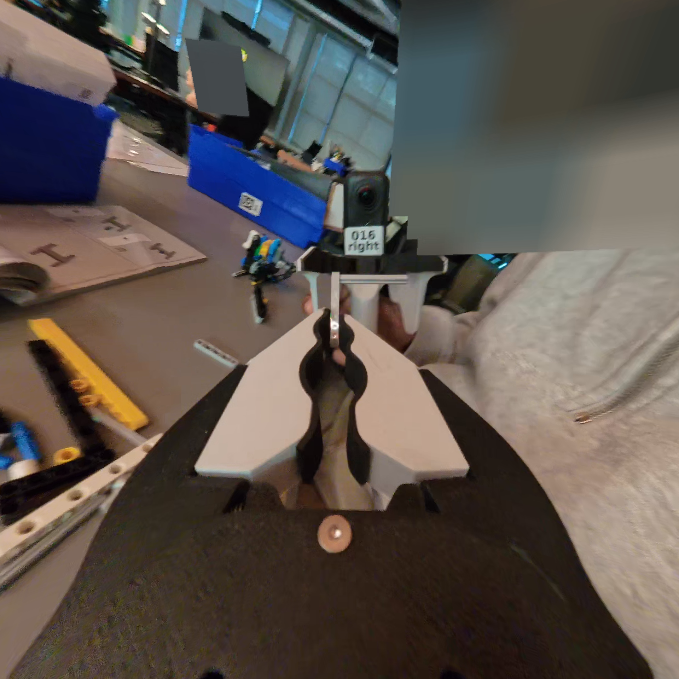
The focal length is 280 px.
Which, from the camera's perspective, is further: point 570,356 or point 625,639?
point 570,356

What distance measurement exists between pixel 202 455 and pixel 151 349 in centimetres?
18.1

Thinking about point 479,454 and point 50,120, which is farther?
point 50,120

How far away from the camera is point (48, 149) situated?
264mm

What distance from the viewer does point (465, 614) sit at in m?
0.04

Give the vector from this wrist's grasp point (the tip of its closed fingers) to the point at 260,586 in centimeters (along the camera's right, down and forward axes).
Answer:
(-1.2, 5.3, -10.9)

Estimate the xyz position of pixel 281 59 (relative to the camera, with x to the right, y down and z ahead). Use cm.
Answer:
(-99.1, -479.6, 488.1)

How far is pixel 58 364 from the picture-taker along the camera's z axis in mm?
163

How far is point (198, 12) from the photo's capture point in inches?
192.00

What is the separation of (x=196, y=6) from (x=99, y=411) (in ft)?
25.33

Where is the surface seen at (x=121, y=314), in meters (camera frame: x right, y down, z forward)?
(-0.172, -0.020, 0.224)

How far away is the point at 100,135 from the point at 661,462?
49.2 cm

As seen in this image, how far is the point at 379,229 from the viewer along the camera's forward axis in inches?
11.23

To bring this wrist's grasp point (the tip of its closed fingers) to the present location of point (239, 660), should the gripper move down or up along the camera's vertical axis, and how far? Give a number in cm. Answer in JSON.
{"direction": "down", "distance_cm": 5.7}

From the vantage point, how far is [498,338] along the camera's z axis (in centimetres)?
22.7

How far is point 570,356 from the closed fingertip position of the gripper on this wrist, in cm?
14.7

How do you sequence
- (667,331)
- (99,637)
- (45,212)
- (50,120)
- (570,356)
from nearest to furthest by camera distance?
1. (99,637)
2. (667,331)
3. (570,356)
4. (50,120)
5. (45,212)

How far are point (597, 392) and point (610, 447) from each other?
0.115ft

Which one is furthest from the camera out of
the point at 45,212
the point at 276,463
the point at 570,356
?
the point at 45,212

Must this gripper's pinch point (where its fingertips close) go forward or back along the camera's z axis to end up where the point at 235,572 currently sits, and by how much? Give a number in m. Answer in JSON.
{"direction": "back", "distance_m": 0.107}

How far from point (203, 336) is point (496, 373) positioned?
239 mm

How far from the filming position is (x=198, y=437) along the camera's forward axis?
0.07 m

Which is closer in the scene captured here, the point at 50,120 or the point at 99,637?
the point at 99,637

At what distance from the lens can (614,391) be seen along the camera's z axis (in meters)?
0.15

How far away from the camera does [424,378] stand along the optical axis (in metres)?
0.09

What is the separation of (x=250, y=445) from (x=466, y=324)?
1.055 feet

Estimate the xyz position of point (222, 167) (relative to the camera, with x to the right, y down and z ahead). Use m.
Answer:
(-0.221, -0.323, 0.537)
